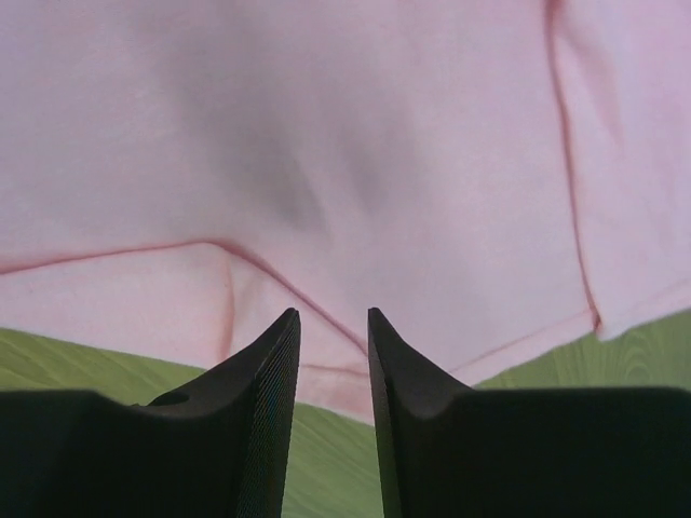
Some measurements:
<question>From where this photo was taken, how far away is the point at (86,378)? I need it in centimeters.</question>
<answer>about 20.6 cm</answer>
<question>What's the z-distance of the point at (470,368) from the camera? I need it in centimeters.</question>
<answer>about 27.3 cm</answer>
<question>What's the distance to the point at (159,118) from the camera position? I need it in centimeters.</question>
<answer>about 13.9 cm</answer>
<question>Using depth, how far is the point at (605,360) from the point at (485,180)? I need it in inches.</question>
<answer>about 8.2 in</answer>
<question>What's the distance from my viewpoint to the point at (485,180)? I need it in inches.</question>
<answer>about 7.2 in</answer>
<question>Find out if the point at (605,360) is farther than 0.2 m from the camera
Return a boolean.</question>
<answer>true</answer>
